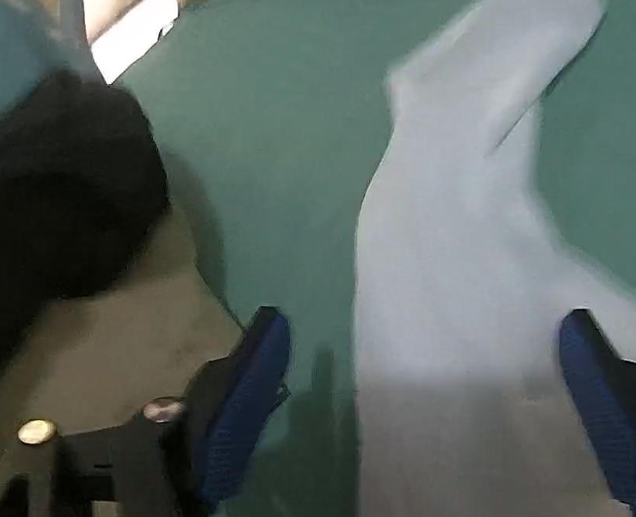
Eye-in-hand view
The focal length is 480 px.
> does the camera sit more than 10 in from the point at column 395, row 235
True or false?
False
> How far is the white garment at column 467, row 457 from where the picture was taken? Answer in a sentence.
The white garment at column 467, row 457 sits about 4.4 in away.
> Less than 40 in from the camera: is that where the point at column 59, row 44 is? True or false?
True
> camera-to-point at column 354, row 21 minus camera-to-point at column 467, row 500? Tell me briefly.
About 5.5 in further away.
